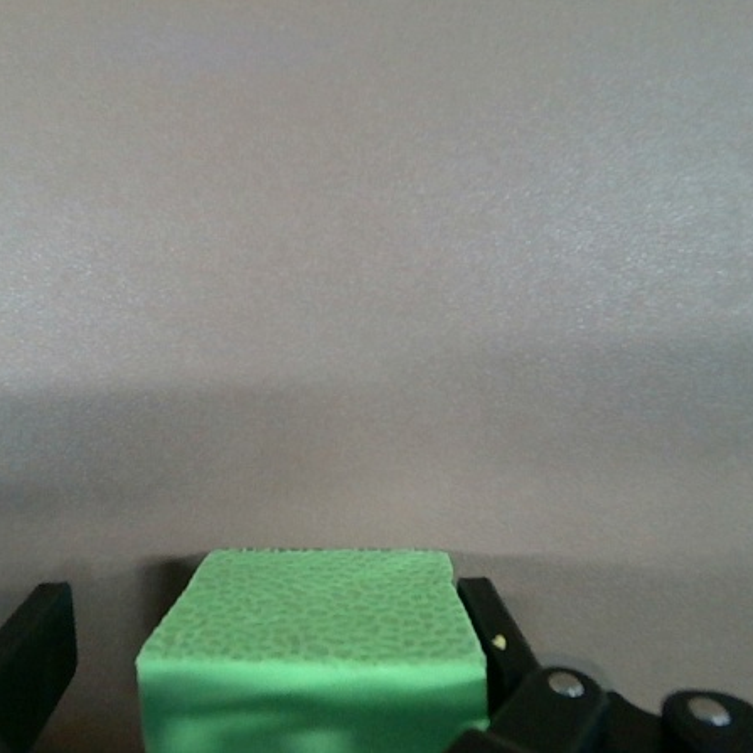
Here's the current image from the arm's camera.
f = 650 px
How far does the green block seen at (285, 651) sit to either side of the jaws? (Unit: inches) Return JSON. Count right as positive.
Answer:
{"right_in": 0.2}
